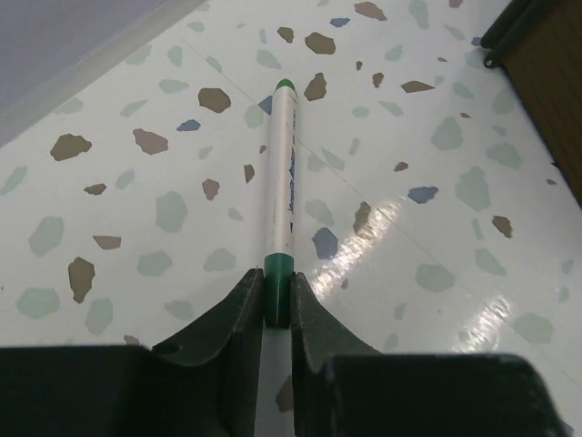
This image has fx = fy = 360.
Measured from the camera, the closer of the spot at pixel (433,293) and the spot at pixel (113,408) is the spot at pixel (113,408).
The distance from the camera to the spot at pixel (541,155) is nineteen centimetres.
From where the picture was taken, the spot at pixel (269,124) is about nineteen centimetres away.
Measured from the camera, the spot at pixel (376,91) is twenty centimetres away.
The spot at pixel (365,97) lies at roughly twenty centimetres from the camera.
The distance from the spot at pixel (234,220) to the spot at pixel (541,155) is seventeen centimetres.
